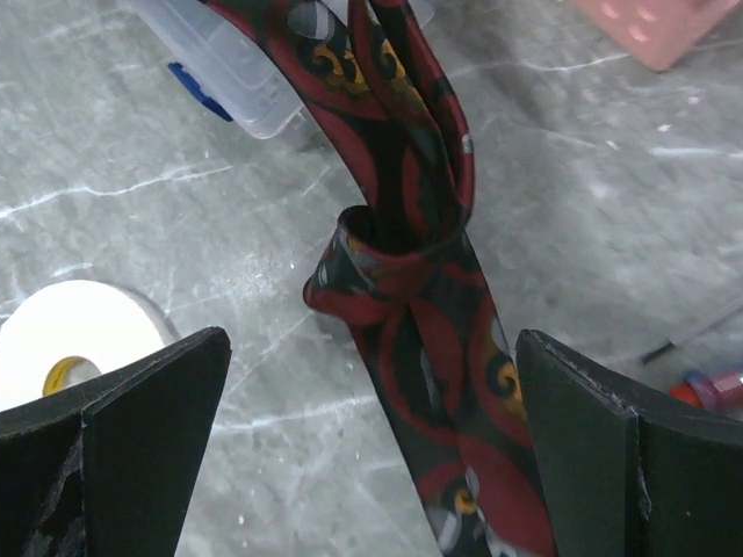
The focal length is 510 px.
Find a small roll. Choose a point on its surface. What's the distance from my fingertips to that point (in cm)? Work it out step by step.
Where the fingertips would meet: at (371, 339), depth: about 14.9 cm
Small roll: at (79, 322), depth: about 26.4 cm
Ahead = object depth - fingertip depth = 26.4 - 14.9 = 11.5 cm
Right of the fingertips: about -15.9 cm
Down from the fingertips: about 0.5 cm
Total distance = sqrt(ahead^2 + right^2 + down^2) = sqrt(11.5^2 + (-15.9)^2 + 0.5^2) = 19.6 cm
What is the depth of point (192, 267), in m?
0.26
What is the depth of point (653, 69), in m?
0.21
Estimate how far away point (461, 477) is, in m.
0.21
